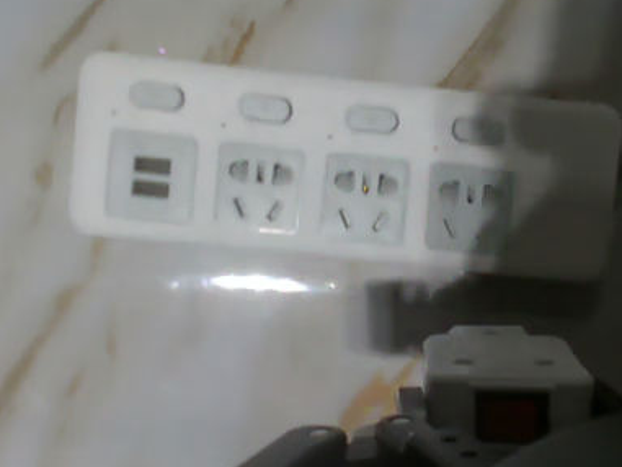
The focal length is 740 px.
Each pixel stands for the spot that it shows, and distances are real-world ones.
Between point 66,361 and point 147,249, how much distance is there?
2.40 inches

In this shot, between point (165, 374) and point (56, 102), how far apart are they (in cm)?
12.7

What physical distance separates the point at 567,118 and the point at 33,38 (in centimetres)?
22.7

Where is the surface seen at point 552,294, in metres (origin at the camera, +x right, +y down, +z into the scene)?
(0.106, 0.027, 0.317)

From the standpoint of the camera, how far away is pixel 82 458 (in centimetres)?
33.6

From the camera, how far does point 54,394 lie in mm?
335

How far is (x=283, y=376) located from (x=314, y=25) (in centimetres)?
15.4

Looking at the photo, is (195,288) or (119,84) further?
(195,288)

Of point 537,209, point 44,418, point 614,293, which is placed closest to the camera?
point 537,209

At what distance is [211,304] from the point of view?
329 mm

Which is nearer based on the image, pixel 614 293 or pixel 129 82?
pixel 129 82

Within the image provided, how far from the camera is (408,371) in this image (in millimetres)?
323

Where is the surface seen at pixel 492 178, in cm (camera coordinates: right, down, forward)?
(7.1, -2.2, 28.7)

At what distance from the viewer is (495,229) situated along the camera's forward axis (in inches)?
11.34

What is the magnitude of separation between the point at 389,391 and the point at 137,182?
0.455 feet

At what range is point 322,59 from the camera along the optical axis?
0.321 m

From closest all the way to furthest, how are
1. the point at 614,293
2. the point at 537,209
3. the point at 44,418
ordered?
the point at 537,209, the point at 614,293, the point at 44,418

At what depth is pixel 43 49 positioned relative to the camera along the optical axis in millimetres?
330

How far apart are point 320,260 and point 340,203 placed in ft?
0.137

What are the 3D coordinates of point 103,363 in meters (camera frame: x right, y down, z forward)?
(-0.090, 0.057, 0.333)

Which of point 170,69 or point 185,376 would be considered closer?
point 170,69

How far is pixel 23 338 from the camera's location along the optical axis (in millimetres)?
335

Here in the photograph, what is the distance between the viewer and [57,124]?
330mm
